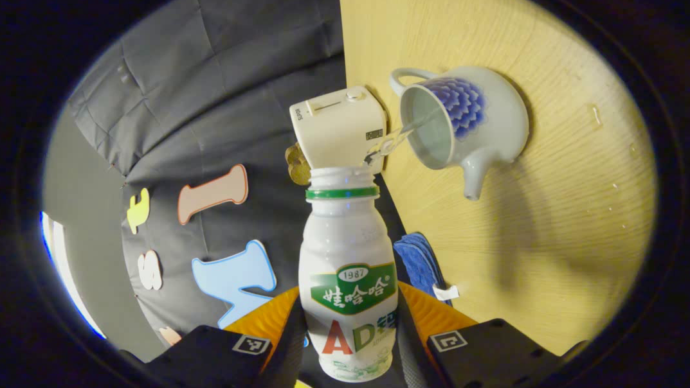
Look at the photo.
As for point x=236, y=175 and the toaster at x=339, y=126, the farther away is point x=236, y=175.
Comparing how far point x=286, y=117 and point x=492, y=182 are from the camera, the nearer is point x=492, y=182.
The picture puts point x=388, y=211 at a depth of 53.4 centimetres.
Between point x=478, y=243 and point x=185, y=99, the lens is nearest to point x=478, y=243.
Point x=422, y=219 lies at roughly 38.8 centimetres from the camera.
